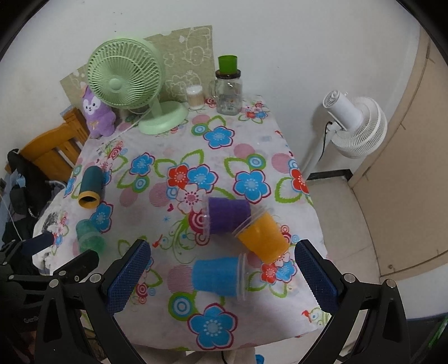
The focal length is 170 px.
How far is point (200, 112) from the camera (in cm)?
52.7
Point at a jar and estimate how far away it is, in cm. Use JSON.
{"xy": [228, 90], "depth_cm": 42.8}
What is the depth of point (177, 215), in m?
0.344
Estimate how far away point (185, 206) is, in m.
0.354
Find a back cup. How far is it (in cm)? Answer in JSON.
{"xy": [228, 214], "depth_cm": 27.3}
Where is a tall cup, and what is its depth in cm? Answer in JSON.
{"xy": [90, 187], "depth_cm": 33.8}
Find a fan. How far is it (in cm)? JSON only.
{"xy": [126, 81], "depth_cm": 28.5}
